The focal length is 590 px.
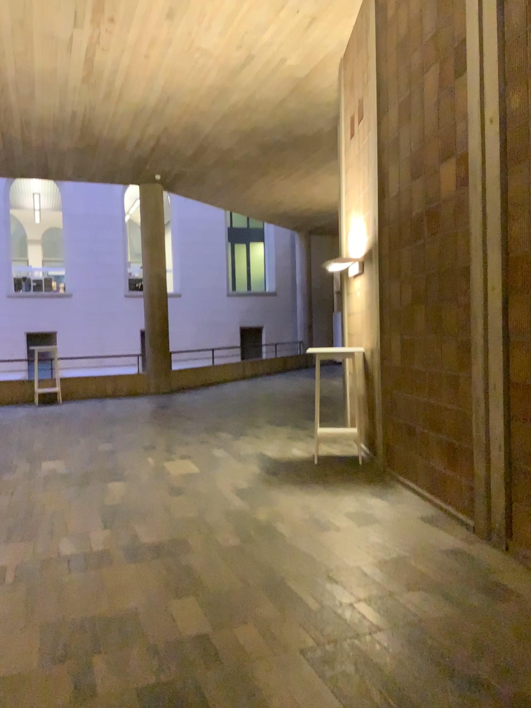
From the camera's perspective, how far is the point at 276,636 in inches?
105

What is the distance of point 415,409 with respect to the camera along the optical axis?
495cm

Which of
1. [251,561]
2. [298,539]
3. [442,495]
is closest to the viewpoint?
[251,561]

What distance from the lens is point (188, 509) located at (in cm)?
452

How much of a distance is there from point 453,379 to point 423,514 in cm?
101

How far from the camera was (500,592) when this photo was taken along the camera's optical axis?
10.0 ft

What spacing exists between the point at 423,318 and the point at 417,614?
2490 mm

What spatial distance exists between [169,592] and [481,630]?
156 centimetres

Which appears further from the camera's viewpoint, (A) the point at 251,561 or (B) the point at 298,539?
(B) the point at 298,539

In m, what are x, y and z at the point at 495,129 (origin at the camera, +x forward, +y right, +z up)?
(3.54, 1.38, 1.30)

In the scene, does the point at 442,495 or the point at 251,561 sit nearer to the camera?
the point at 251,561

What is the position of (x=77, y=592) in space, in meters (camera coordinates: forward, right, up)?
(3.16, -1.00, -1.31)

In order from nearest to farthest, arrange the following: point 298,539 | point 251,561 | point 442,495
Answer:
point 251,561, point 298,539, point 442,495

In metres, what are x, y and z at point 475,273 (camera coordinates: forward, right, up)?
(3.80, 1.36, 0.47)

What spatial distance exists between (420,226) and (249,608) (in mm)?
3154

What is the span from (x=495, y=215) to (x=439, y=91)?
119 cm

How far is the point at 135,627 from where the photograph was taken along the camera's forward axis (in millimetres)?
2773

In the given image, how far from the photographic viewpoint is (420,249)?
4727 mm

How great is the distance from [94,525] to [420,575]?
89.2 inches

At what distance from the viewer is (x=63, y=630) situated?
2766 mm

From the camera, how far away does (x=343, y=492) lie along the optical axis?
4883 mm

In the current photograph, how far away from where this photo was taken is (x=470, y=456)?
3973mm

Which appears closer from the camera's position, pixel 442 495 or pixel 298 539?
pixel 298 539
